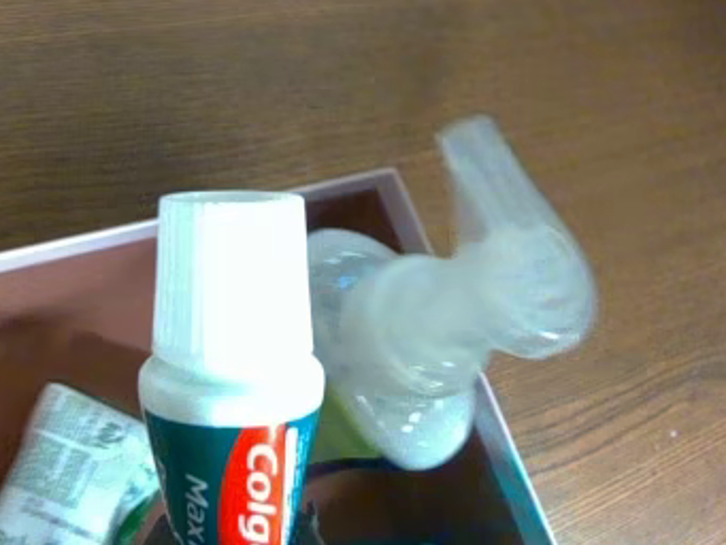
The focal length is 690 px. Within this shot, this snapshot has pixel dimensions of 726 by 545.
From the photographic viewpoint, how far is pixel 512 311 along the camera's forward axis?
0.537 ft

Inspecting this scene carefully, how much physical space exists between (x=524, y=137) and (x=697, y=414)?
19.0 centimetres

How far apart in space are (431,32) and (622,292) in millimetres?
191

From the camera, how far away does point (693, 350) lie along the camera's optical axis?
0.453 metres

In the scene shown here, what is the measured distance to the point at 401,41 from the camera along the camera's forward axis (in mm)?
417

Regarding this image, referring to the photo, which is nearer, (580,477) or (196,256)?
(196,256)

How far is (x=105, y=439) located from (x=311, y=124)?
0.658 ft

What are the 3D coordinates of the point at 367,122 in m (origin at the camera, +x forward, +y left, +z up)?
(0.384, -0.001, 0.081)

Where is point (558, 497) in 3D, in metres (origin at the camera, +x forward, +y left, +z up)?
(0.367, -0.097, -0.114)

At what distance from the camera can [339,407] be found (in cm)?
21.5

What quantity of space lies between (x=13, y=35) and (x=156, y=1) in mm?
76

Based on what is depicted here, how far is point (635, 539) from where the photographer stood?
38.4 cm

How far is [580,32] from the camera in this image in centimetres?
50.2

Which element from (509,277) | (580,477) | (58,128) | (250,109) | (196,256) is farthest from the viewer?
(580,477)

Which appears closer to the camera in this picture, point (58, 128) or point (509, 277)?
point (509, 277)

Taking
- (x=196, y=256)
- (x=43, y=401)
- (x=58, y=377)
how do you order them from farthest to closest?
(x=58, y=377), (x=43, y=401), (x=196, y=256)

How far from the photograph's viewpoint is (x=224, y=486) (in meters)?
0.070

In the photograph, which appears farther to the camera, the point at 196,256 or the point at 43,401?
the point at 43,401

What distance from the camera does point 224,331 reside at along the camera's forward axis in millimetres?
69

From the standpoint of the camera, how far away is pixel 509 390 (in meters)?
0.373

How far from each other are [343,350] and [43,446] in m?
0.111

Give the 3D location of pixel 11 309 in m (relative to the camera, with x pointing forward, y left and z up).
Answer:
(0.230, 0.125, -0.013)

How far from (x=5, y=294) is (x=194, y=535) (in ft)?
0.548
